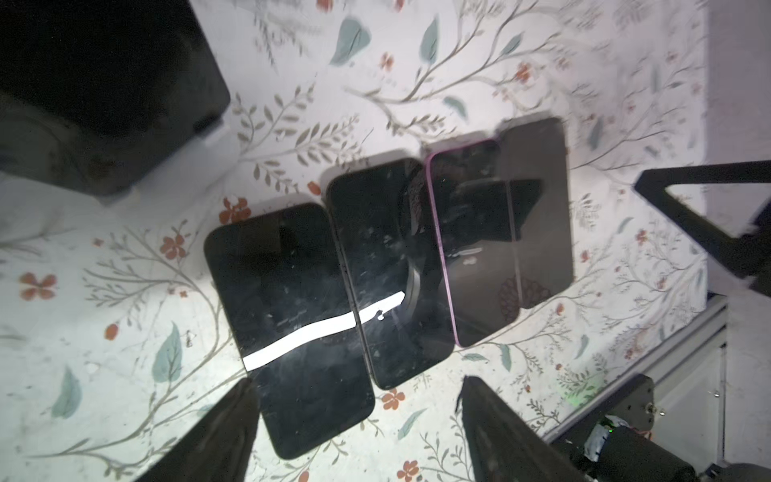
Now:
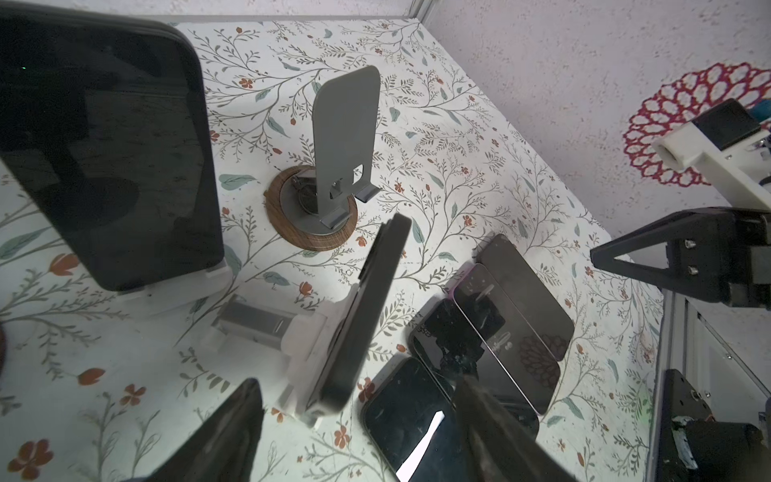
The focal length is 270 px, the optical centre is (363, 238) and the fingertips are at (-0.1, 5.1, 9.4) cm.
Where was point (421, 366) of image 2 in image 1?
[327, 223]
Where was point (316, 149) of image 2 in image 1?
out of view
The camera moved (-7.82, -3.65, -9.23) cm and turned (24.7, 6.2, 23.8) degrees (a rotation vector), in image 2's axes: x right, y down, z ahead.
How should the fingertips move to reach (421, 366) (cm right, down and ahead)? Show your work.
Same point in image 1: (327, 223)
Lens distortion: small
Corrected for the turn = (327, 223) rotated by (-24.7, -6.2, -23.8) degrees = (315, 367)
Parallax in x = 315 − 421 = -106 px
Pixels from centre = 315 − 363 = -48 px
Depth = (focal length × move right − pixels from centre × move ahead) / parallax = (270 × (-7.82) − (-48) × (-9.23)) / (-106) = (-2111.4 − 443.04) / (-106) = -2554.44 / (-106) = 24.1 cm
Right of the camera ≈ 5.2 cm
Down from the camera ≈ 10.8 cm
Offset = (right, down, depth) − fingertips = (5.2, 10.8, 24.1) − (-0.1, 5.1, 9.4) = (5.3, 5.7, 14.7) cm
Between the fingers? no
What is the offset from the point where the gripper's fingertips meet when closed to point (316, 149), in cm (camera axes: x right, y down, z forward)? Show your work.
Same point in image 1: out of view, so can't triangulate
Depth ≈ 17.1 cm
Right of the camera ≈ -2.9 cm
Down from the camera ≈ -5.3 cm
Offset = (right, down, depth) − fingertips = (-2.9, -5.3, 17.1) − (-0.1, 5.1, 9.4) = (-2.8, -10.4, 7.7) cm
Between the fingers? no
